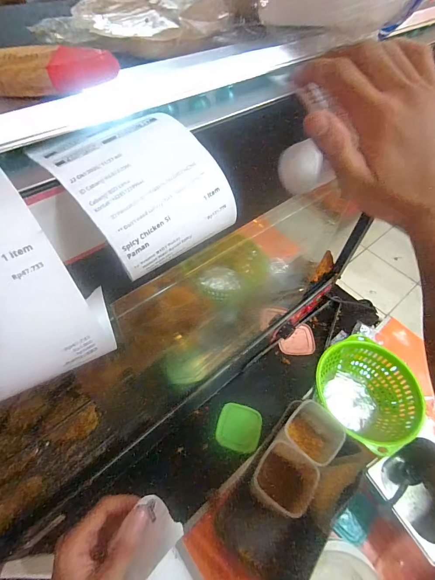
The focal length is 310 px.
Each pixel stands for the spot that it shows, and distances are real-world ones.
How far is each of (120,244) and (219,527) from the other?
2.080 ft

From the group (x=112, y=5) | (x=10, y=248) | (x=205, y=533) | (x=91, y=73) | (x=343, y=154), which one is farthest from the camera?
(x=205, y=533)

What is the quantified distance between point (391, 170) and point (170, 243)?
0.161 metres

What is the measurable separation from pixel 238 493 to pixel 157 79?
673 millimetres

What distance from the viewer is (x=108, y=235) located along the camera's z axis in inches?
6.15

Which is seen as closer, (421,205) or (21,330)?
(21,330)

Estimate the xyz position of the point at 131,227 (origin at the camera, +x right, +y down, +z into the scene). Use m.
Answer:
(-0.045, -0.033, 0.162)

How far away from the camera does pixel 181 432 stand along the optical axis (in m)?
0.685

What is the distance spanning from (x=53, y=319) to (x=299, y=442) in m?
0.626

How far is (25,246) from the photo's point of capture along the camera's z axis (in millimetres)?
136

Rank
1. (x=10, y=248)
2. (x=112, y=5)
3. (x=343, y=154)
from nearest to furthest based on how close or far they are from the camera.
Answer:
(x=10, y=248) < (x=343, y=154) < (x=112, y=5)

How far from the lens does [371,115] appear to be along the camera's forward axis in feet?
0.682

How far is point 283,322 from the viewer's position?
76.5cm

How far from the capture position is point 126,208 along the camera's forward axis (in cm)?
16.0

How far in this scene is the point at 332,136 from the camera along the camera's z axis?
0.664 ft

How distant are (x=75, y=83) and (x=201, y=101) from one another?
0.087 m

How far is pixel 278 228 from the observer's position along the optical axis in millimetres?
1054

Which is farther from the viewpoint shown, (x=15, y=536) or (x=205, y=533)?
(x=205, y=533)

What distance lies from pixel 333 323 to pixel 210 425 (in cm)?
44.7

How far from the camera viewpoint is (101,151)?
0.536 ft

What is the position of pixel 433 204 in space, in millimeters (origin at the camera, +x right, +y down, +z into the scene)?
(153, -61, 221)

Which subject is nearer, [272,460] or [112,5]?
[112,5]

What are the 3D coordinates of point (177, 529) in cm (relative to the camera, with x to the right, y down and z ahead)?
(-3.6, 21.5, 27.9)
